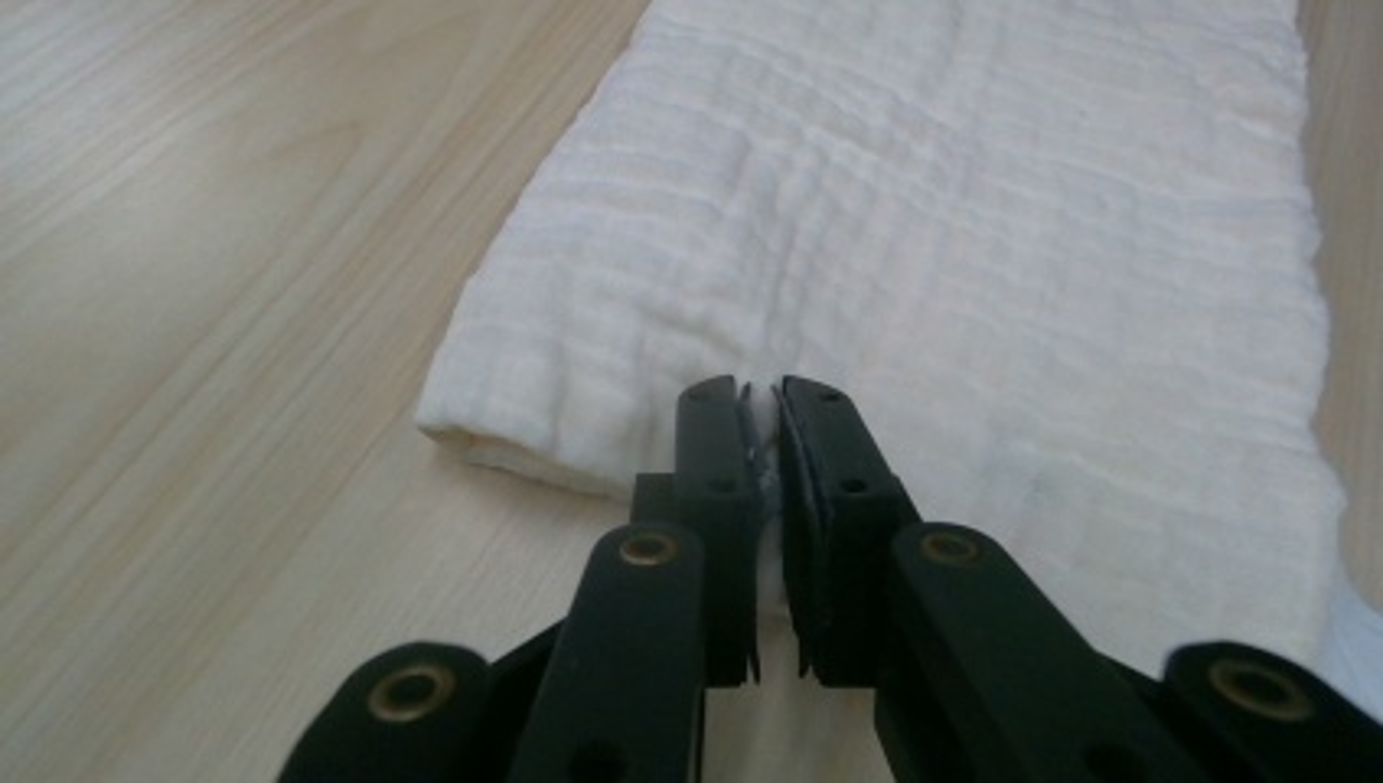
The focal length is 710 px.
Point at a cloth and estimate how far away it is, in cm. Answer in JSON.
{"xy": [944, 203], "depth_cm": 14.3}
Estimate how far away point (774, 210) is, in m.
0.136
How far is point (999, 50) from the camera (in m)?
0.168
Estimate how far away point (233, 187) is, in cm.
13.3
